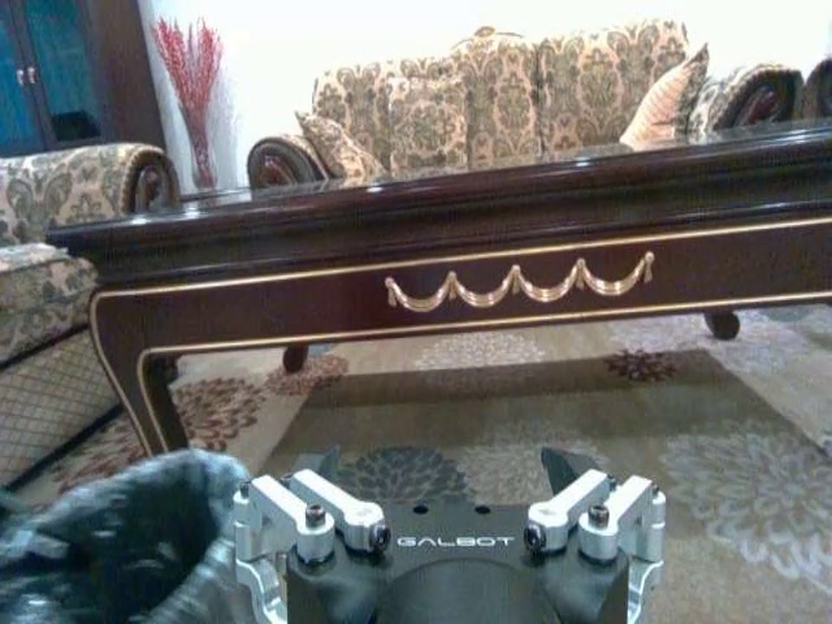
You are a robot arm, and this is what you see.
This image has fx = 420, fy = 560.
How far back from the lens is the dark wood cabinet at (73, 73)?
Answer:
Close to 250.2 cm.
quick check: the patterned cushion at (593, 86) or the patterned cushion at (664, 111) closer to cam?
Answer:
The nearer one is the patterned cushion at (664, 111).
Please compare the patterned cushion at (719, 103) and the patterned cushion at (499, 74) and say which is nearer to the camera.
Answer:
The patterned cushion at (719, 103).
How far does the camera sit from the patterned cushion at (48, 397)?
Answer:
Roughly 113.4 cm.
